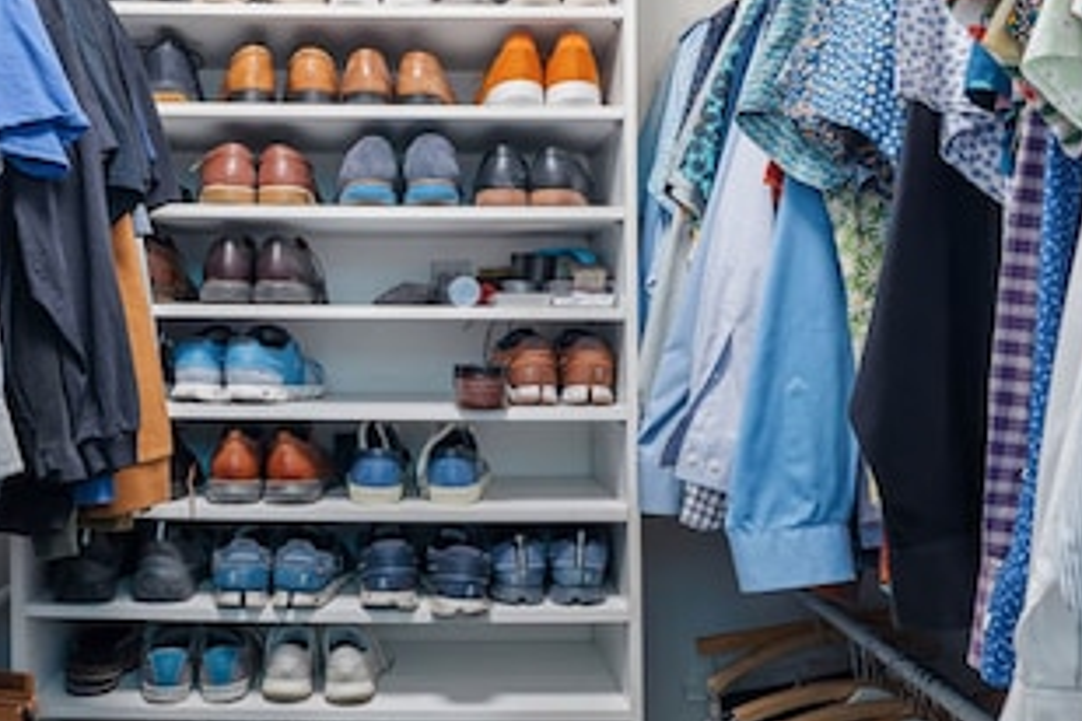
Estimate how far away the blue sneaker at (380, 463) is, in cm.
175.0
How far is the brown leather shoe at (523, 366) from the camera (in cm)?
175.0
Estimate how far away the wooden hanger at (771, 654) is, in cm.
167.7
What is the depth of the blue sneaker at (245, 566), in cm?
170.0
